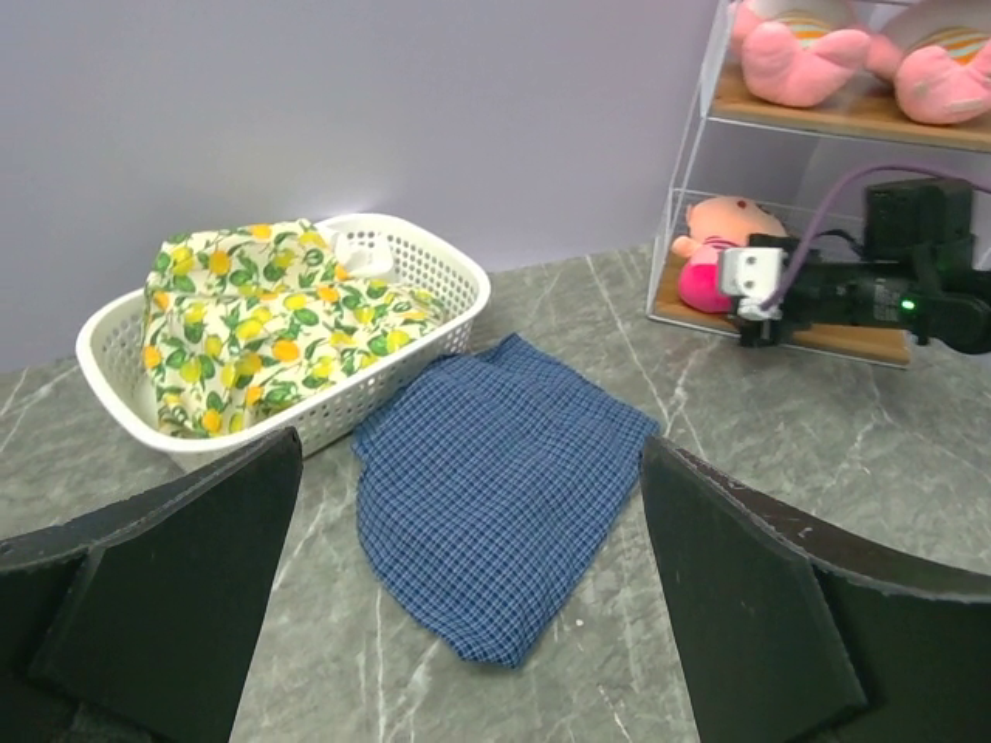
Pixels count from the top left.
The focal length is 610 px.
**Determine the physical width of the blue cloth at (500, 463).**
~21.5 cm.

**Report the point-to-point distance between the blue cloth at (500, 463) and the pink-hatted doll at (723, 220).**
~43.2 cm.

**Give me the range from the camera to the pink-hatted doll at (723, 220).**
~71.9 cm.

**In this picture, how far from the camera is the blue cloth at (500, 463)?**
~49.9 cm.

